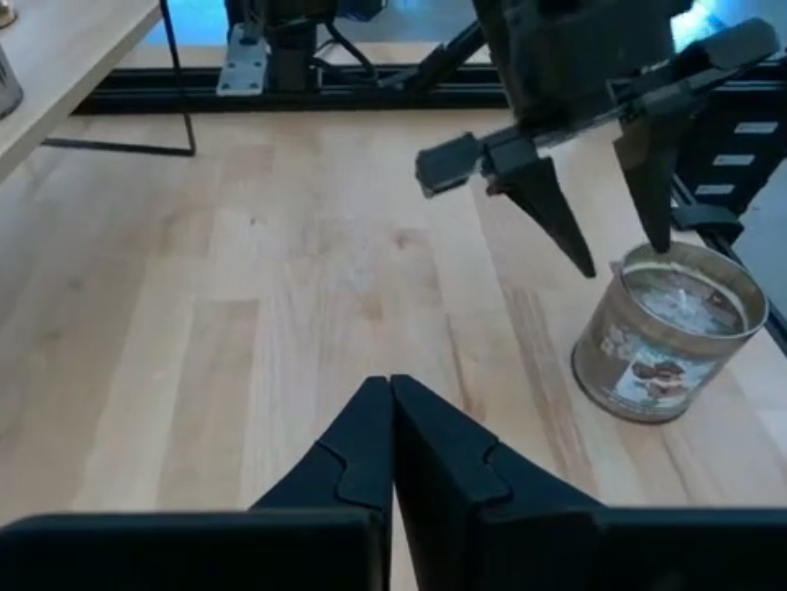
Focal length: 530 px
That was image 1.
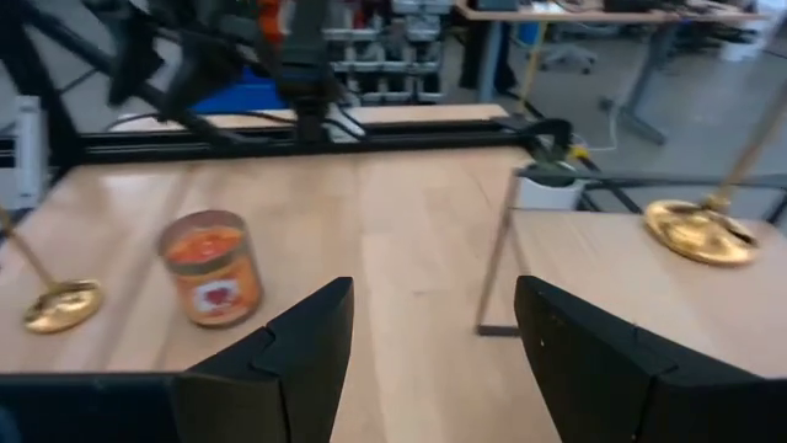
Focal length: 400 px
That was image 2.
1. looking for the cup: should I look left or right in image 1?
Right
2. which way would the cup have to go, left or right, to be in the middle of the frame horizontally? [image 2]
Right
